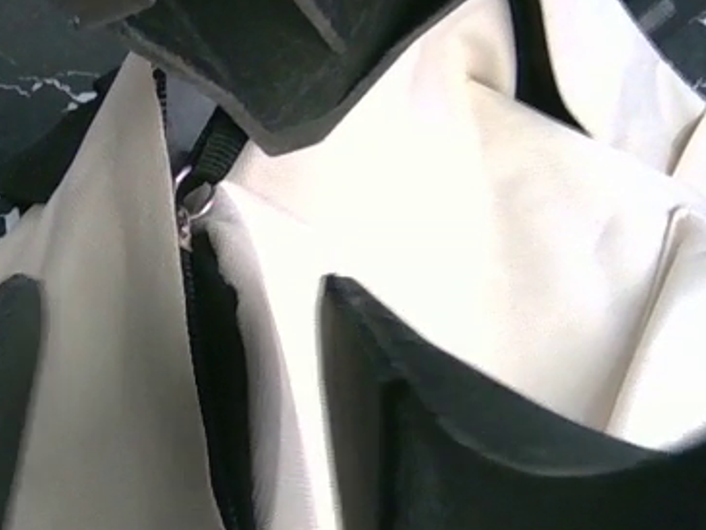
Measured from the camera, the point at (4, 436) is 0.12 metres away.
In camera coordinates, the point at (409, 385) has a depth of 0.09 metres.
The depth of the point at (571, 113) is 0.33 metres.
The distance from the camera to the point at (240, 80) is 0.14 metres.
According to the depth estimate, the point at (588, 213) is 0.30 metres from the camera.
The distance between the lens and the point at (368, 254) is 0.26 metres.
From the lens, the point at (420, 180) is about 0.29 metres away.
